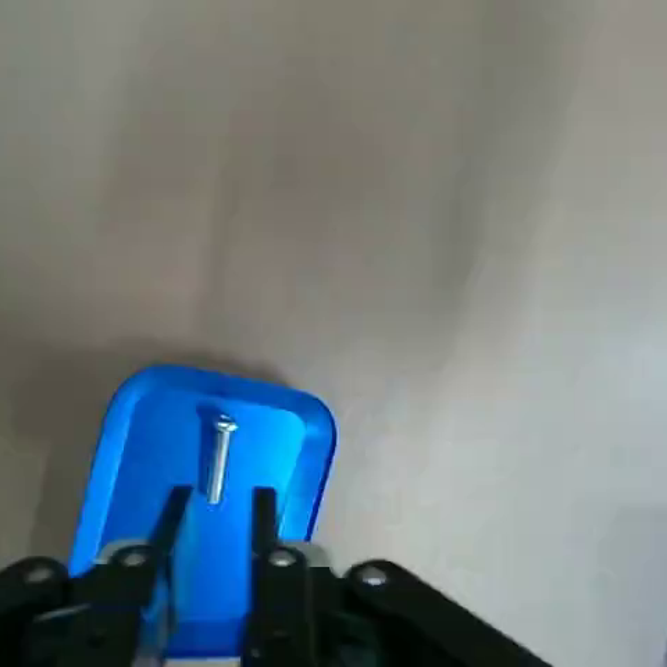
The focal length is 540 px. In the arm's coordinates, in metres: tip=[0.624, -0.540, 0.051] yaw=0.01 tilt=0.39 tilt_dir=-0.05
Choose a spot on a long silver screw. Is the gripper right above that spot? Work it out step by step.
Long silver screw: at (217, 455)
Going straight down, the gripper lands at: (195, 474)
Error right in the picture ~ 0.007 m
Error up in the picture ~ 0.008 m
Picture right, in the arm's axes = (cos(yaw), sin(yaw)) = (cos(0.01), sin(0.01)) = (1.000, 0.010)
Picture up, in the arm's axes = (-sin(yaw), cos(yaw)) = (-0.010, 1.000)
Move = error right * picture right + error up * picture up = 0.007 * (1.000, 0.010) + 0.008 * (-0.010, 1.000) = (0.007, 0.008) m
Goal = tip + move = (0.624, -0.540) + (0.007, 0.008) = (0.631, -0.532) m
Distance to move = sqrt(0.007**2 + 0.008**2) = 0.011 m
Lined up (within 0.02 m)? 0.011 < 0.02, so yes
